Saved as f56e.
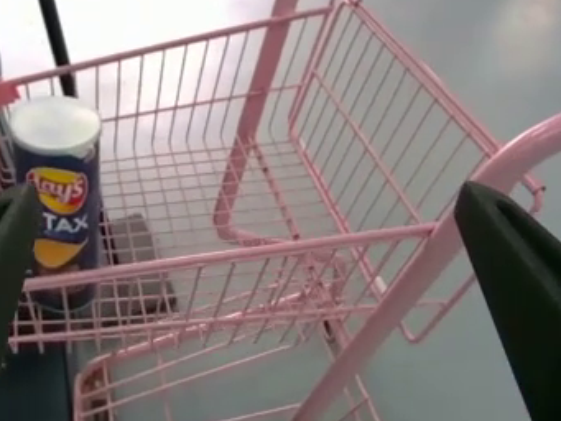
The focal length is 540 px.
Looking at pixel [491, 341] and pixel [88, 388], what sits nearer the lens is pixel [88, 388].
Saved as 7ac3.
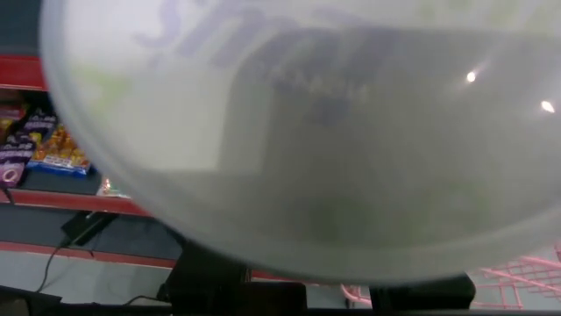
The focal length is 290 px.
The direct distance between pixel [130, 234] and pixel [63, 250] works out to 24 centimeters.
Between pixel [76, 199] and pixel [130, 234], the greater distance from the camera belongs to pixel [130, 234].
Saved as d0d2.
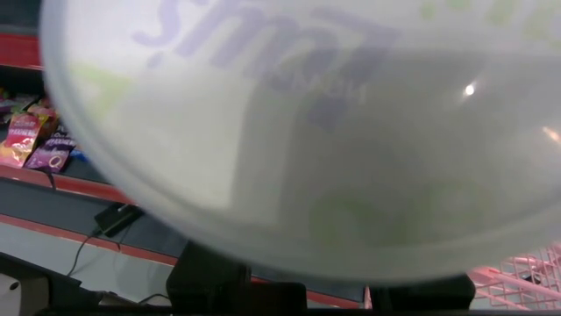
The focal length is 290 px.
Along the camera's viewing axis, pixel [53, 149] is 78 centimeters out.
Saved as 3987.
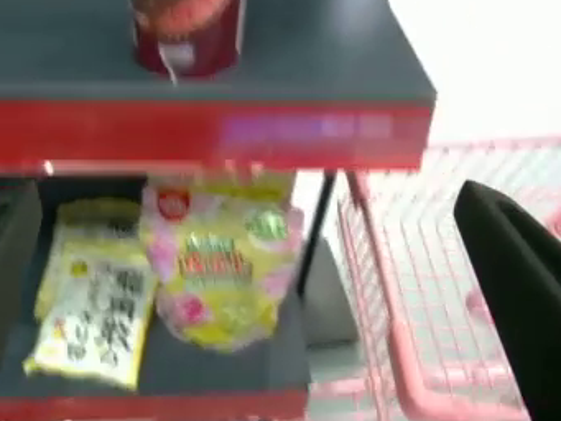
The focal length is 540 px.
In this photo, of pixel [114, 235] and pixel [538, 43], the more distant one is pixel [538, 43].
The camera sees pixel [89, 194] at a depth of 75 centimeters.
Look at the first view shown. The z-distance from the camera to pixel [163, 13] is 216 centimeters.
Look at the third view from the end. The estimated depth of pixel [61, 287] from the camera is 104 centimeters.
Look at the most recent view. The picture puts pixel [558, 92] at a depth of 220 centimeters.
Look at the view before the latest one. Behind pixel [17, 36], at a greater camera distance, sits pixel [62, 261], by 74 centimeters.
